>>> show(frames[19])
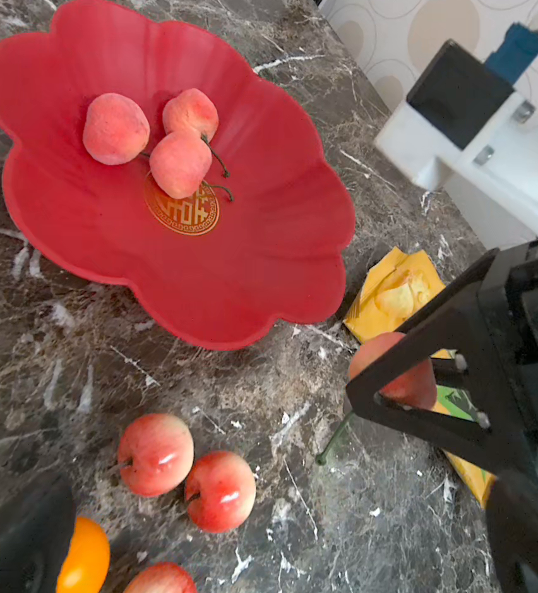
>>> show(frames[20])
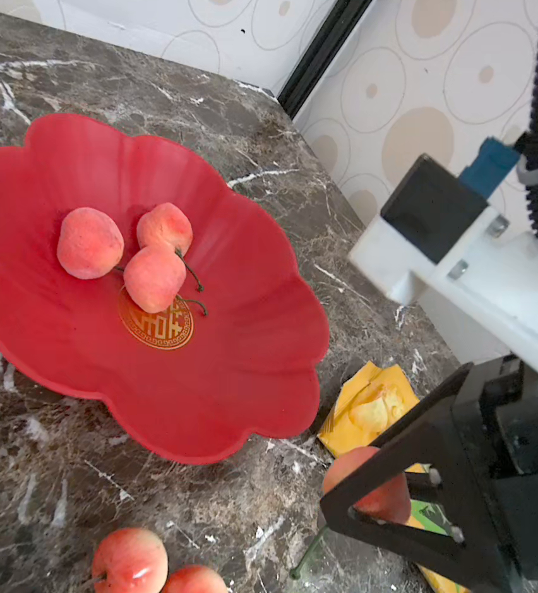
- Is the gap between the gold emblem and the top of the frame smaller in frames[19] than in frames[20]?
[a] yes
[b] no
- [a]
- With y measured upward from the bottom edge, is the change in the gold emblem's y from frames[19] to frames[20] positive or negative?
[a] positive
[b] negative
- [b]
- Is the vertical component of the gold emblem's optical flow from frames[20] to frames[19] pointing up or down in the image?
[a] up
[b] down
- [a]
